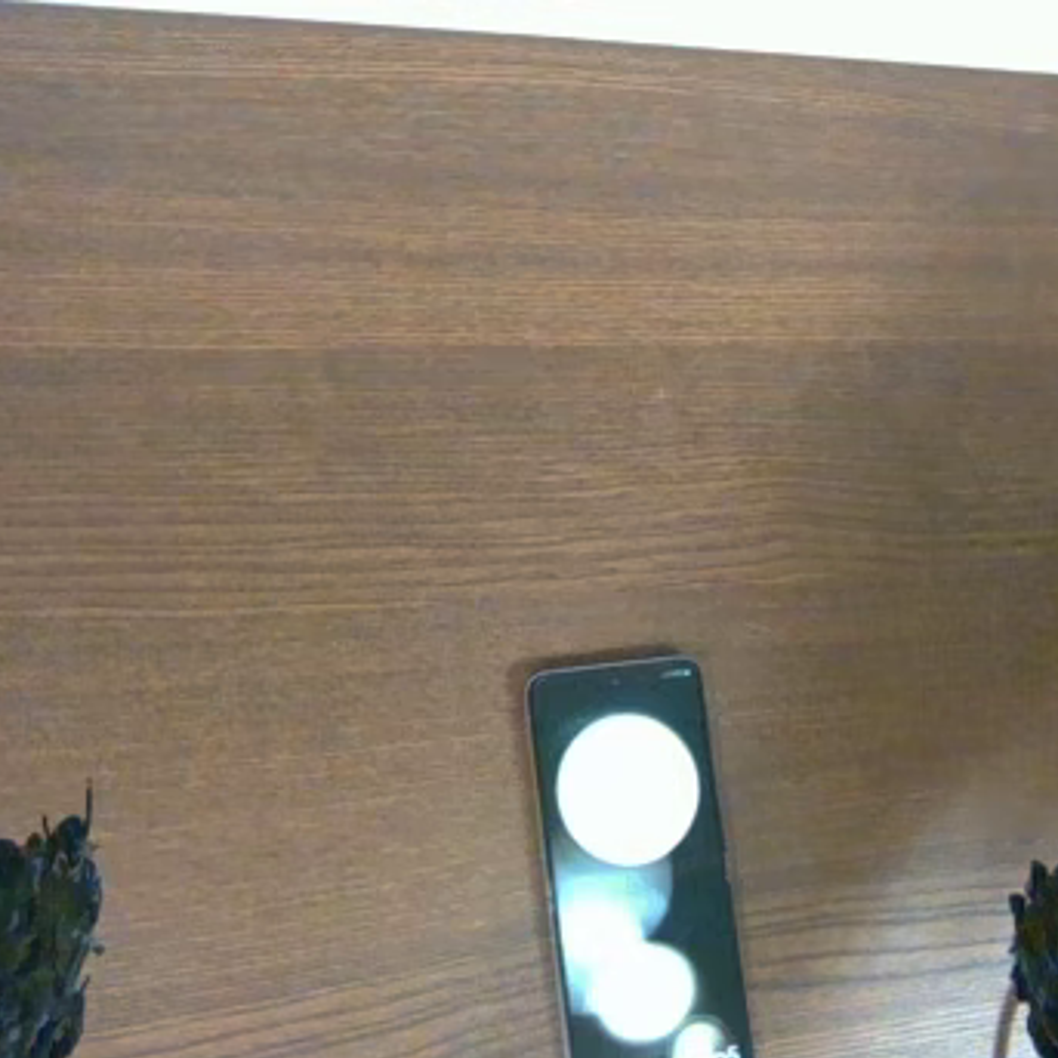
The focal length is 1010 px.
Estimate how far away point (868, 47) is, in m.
0.48
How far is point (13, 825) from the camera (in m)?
0.34
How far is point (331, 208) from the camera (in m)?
0.41
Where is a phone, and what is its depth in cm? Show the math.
Pixel: (630, 828)
Edges: (551, 896), (726, 876)
Apparent size = √((726 − 551)² + (896 − 876)²) = 176 px
Real size ≈ 6.9 cm
Depth = focal length × real size / apparent size = 1010 × 6.9 / 176 = 39.6 cm
